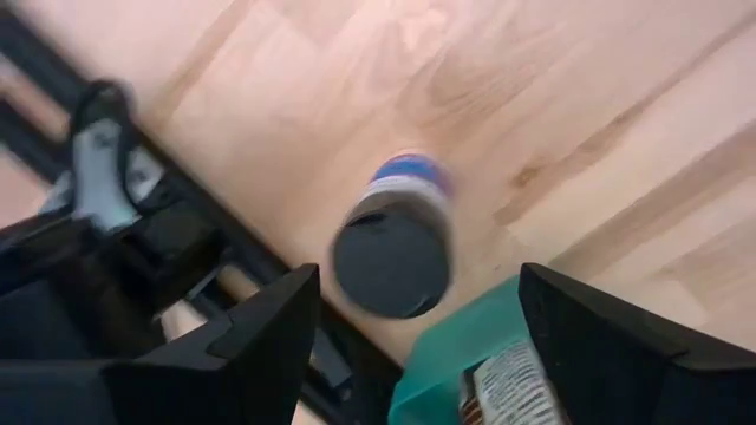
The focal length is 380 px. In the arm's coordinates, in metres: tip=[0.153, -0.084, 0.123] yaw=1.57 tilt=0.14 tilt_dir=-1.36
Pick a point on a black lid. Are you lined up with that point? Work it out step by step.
Black lid: at (390, 247)
Where the gripper would land: (421, 238)
Gap right in the image ≈ -0.011 m
Gap up in the image ≈ -0.004 m
Image right, in the arm's axes = (cos(yaw), sin(yaw)) = (cos(1.57), sin(1.57)) = (0.001, 1.000)
Image up, in the arm's axes = (-sin(yaw), cos(yaw)) = (-1.000, 0.001)
Move = gap right × image right + gap up × image up = -0.011 × (0.001, 1.000) + (-0.004) × (-1.000, 0.001) = (0.004, -0.011) m
Goal = tip + move = (0.153, -0.084) + (0.004, -0.011) = (0.157, -0.095) m
Length of the move = √(0.004² + (-0.011)²) = 0.012 m
Lined up (within 0.02 m)? 0.012 < 0.02, so yes
